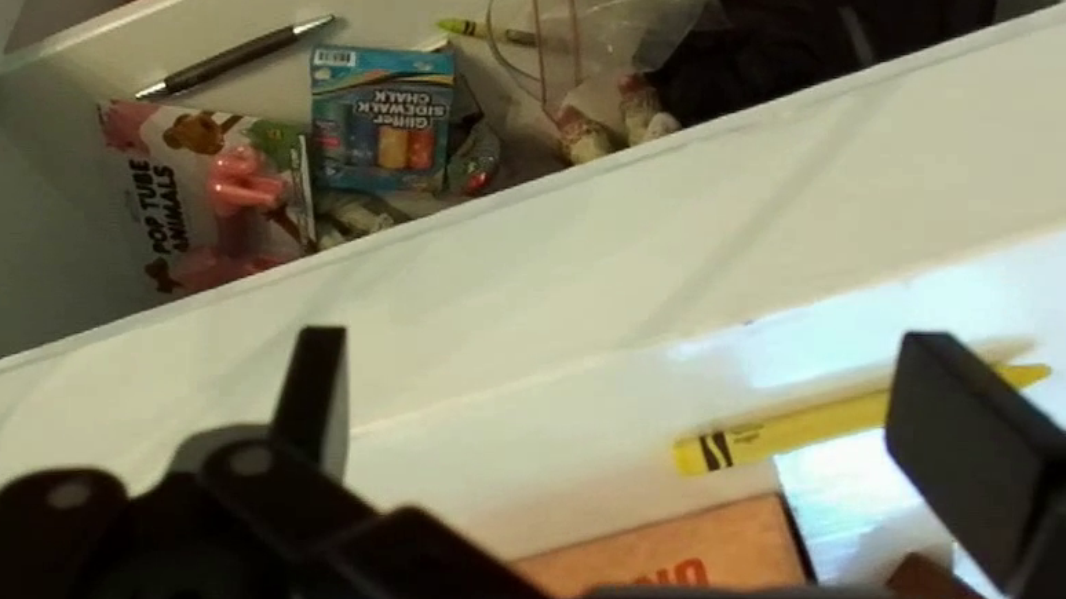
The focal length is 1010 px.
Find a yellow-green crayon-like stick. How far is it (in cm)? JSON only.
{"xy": [463, 28], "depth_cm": 61.4}
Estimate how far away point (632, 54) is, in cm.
55.7
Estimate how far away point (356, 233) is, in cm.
69.8
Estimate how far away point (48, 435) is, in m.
0.292
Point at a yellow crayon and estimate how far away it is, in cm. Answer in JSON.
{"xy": [744, 444], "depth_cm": 25.4}
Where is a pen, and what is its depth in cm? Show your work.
Pixel: (193, 76)
Edge pixels: (142, 98), (333, 16)
Size in pixels = sqrt((333 - 142)^2 + (98 - 16)^2) = 208 px
Physical size ≈ 13.3 cm
Distance = focal length * physical size / size in pixels = 1010 * 13.3 / 208 = 64.6 cm
